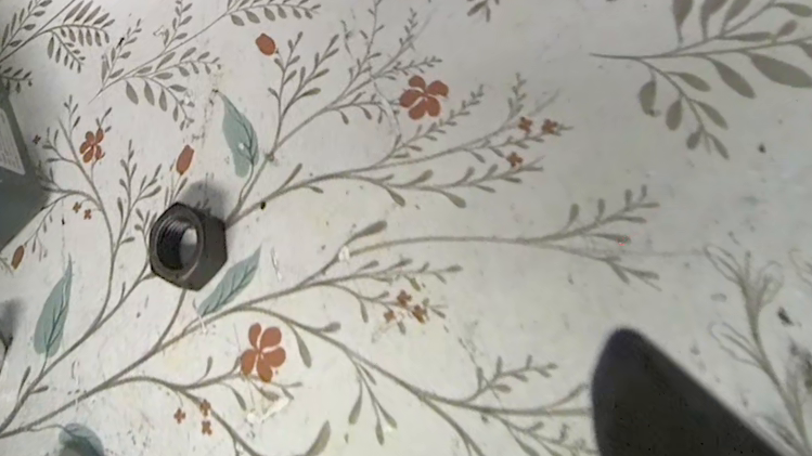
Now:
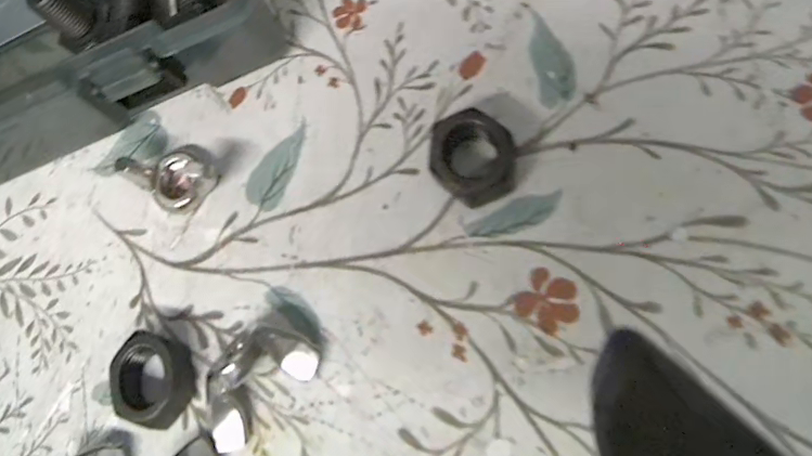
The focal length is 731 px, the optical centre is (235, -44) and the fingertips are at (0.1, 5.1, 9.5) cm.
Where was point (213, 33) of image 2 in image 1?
out of view
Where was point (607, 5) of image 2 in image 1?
[271, 70]
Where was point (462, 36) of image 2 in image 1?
[175, 135]
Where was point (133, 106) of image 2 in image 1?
out of view
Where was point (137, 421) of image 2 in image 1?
out of view
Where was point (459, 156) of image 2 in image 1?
[181, 248]
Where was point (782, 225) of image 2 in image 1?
[409, 218]
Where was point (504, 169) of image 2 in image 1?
[211, 247]
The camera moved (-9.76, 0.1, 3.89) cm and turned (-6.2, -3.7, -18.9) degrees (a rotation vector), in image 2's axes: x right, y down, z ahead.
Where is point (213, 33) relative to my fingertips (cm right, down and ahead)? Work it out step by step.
Match in image 1: out of view, so can't triangulate
Estimated depth ≈ 23.7 cm
Right of the camera ≈ -0.7 cm
Down from the camera ≈ 2.3 cm
Offset = (right, down, depth) - fingertips = (-0.7, 2.3, 23.7) - (0.1, 5.1, 9.5) = (-0.8, -2.8, 14.2) cm
Would closing now pinch that exact spot? no
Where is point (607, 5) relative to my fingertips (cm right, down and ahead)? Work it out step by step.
Match in image 1: (271, 70)
Lens distortion: small
Without the rotation = (271, 70) rotated by (6.2, 3.7, 18.9) degrees = (291, 5)
Disparity in x = 291 - 607 = -316 px
Pixels from centre = 291 - 235 = 56 px
Depth = (focal length · move right - pixels from centre · move ahead) / disparity = (731 · (-9.76) - 56 · 3.89) / (-316) = (-7134.56 - 217.84) / (-316) = -7352.4 / (-316) = 23.3 cm
Right of the camera = (x - centre x) · depth / focal length = (607 - 235) · 23.3 / 731 = 11.9 cm
Down from the camera = (y - centre y) · depth / focal length = (5 - (-44)) · 23.3 / 731 = 1.6 cm
Offset = (right, down, depth) - fingertips = (11.9, 1.6, 23.3) - (0.1, 5.1, 9.5) = (11.8, -3.5, 13.8) cm
Would closing now pinch that exact spot? no
